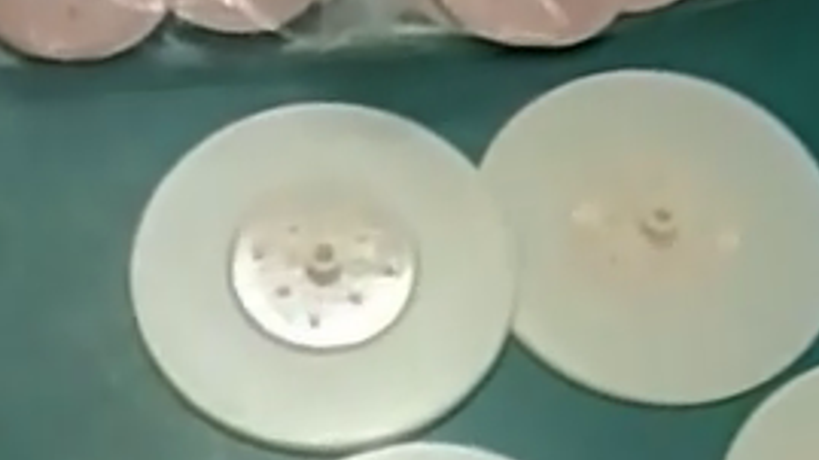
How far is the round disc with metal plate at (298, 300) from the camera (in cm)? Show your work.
Endpoints: (129, 278), (512, 278)
True size ~ 8.8 cm
Apparent size = 512 - 129 = 383 px
Focal length ~ 1720 px
Distance = focal length * true size / apparent size = 1720 * 8.8 / 383 = 39.5 cm
